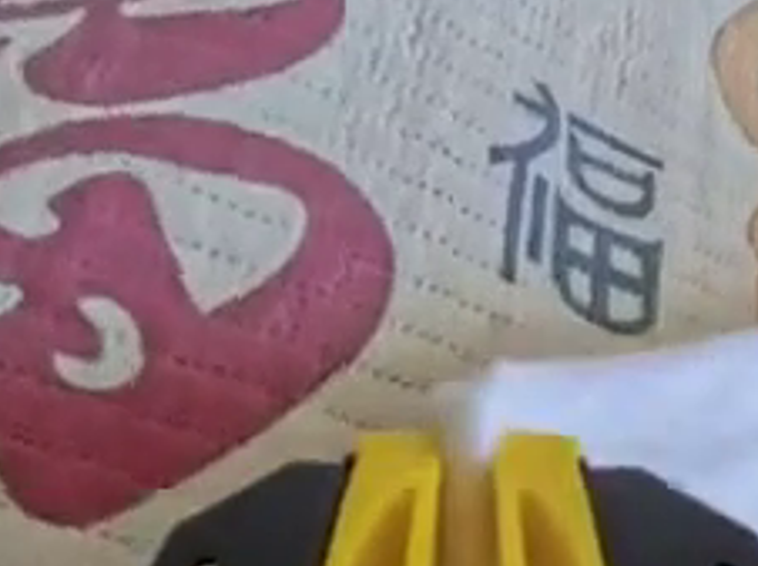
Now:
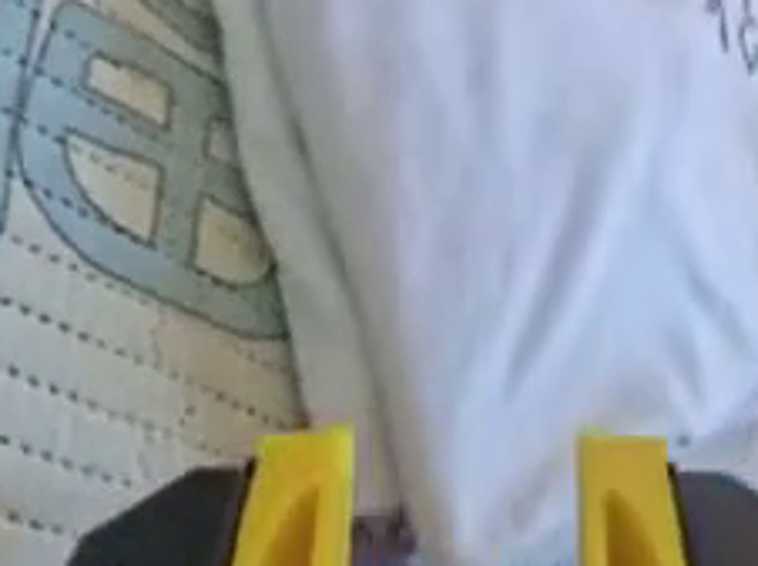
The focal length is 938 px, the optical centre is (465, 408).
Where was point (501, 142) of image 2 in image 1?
out of view
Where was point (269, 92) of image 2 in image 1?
out of view
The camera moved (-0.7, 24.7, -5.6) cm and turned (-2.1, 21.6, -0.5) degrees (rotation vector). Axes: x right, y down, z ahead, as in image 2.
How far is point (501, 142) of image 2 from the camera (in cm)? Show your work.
Match in image 1: out of view, so can't triangulate
Depth ≈ 25.5 cm
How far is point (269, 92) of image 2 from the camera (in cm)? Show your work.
Match in image 1: out of view, so can't triangulate
Depth ≈ 23.0 cm
